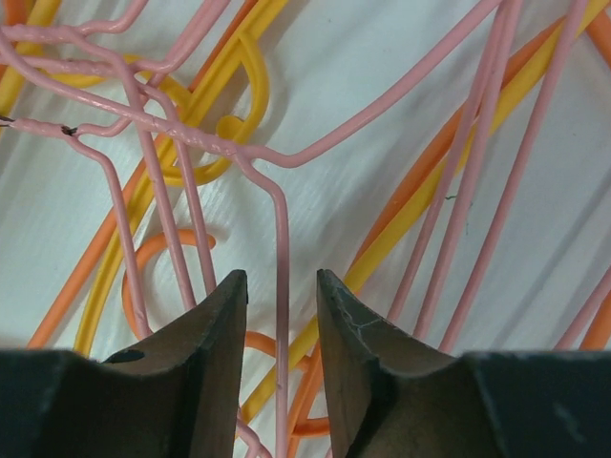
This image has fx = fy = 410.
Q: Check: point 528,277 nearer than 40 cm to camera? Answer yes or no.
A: yes
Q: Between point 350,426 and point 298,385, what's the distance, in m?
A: 0.123 m
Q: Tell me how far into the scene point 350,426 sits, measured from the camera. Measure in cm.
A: 6.4 cm
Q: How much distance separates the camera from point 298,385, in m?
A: 0.181 m
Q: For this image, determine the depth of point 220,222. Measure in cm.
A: 17.5 cm
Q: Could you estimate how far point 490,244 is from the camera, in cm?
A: 16.7 cm
